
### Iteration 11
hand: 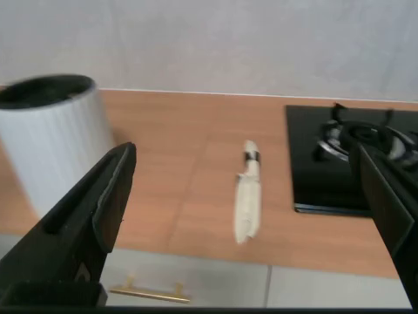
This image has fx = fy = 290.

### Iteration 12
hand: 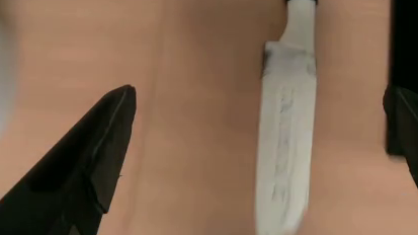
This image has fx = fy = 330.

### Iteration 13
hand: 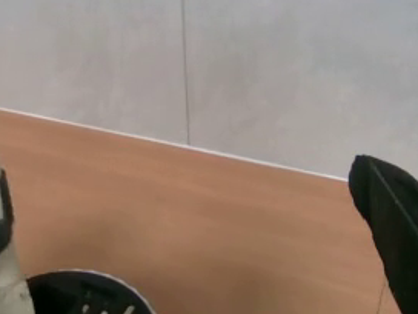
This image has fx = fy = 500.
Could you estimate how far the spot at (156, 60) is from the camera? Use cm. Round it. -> 75 centimeters.
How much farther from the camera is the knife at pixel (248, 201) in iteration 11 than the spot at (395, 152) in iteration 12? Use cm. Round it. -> 21 centimeters.
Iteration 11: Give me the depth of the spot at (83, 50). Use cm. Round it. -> 91 centimeters.
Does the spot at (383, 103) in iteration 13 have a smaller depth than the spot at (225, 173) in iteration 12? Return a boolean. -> False
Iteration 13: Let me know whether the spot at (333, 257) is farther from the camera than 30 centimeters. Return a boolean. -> True
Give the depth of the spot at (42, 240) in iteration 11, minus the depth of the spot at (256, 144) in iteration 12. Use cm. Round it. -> -20 centimeters.
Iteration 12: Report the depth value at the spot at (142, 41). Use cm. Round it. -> 29 centimeters.
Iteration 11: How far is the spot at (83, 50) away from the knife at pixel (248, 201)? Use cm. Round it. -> 76 centimeters.
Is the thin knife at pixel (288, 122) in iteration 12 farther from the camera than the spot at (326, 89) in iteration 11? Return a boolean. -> False
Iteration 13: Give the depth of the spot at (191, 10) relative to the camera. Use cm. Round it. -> 69 centimeters.
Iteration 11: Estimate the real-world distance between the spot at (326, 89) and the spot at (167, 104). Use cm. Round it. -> 48 centimeters.
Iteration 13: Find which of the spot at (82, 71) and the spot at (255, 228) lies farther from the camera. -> The spot at (82, 71).
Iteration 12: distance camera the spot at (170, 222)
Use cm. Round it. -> 28 centimeters.
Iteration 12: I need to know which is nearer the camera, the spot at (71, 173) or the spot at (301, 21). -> The spot at (71, 173).
